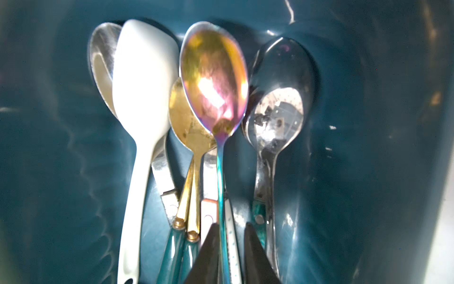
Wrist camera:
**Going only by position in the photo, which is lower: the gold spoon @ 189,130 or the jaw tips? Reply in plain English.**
The jaw tips are lower in the photo.

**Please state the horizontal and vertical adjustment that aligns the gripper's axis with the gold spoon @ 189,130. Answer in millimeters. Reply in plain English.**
To center the gold spoon @ 189,130 on the tool axis, the gripper moves 23 millimeters to the left and 51 millimeters up.

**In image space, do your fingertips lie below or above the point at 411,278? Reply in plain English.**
The fingertips appear above the point at 411,278 in the frame.

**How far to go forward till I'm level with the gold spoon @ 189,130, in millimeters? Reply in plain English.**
The forward offset of the gold spoon @ 189,130 from the gripper's fingertips along the gripper's pointing direction is 25 millimeters.

